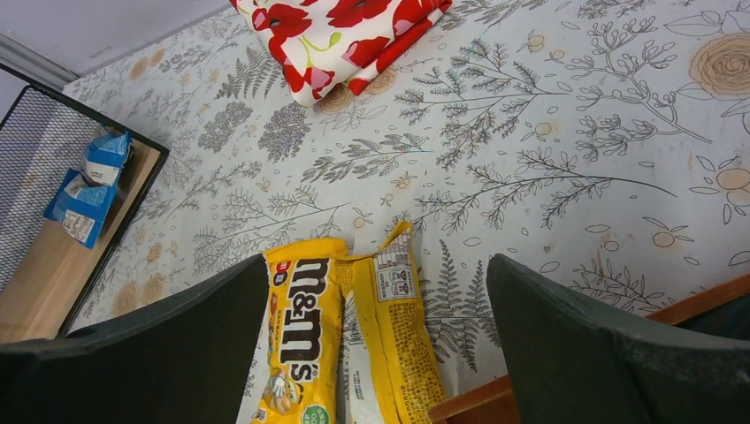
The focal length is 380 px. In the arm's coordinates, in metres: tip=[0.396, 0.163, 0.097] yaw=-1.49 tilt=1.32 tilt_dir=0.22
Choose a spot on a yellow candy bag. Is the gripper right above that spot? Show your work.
Yellow candy bag: pixel (298, 401)
Spot straight below the gripper: (450, 303)
Gap right in the image ~ -0.089 m
Gap up in the image ~ -0.053 m
Image right, in the arm's axes = (cos(yaw), sin(yaw)) = (cos(-1.49), sin(-1.49)) = (0.081, -0.997)
Image up, in the arm's axes = (-sin(yaw), cos(yaw)) = (0.997, 0.081)
Move = gap right * image right + gap up * image up = -0.089 * (0.081, -0.997) + (-0.053) * (0.997, 0.081) = (-0.060, 0.084) m
Goal = tip + move = (0.396, 0.163) + (-0.060, 0.084) = (0.336, 0.247) m
Length of the move = sqrt((-0.060)**2 + 0.084**2) = 0.103 m
Lined up (within 0.02 m)? 0.103 >= 0.02, so no
